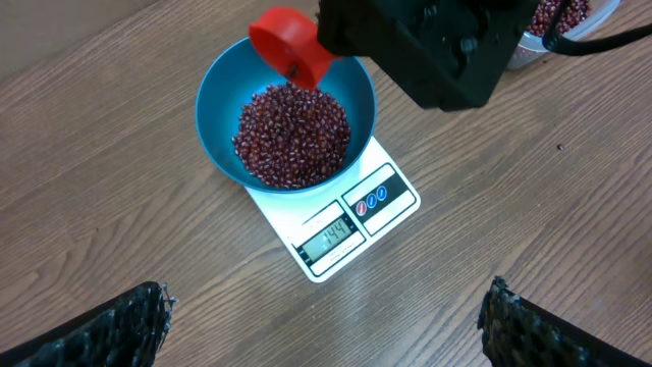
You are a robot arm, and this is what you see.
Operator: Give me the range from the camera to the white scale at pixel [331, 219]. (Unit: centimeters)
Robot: 36.0 centimeters
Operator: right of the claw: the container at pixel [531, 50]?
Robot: yes
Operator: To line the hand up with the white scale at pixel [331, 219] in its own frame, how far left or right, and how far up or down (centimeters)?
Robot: right by 0.5 centimeters, down by 12.0 centimeters
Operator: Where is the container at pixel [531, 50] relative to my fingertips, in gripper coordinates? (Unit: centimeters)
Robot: right by 22.8 centimeters, up by 4.6 centimeters, forward by 32.5 centimeters
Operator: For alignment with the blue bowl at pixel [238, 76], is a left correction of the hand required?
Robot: yes
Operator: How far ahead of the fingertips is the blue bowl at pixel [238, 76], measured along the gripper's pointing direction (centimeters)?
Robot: 28.8 centimeters
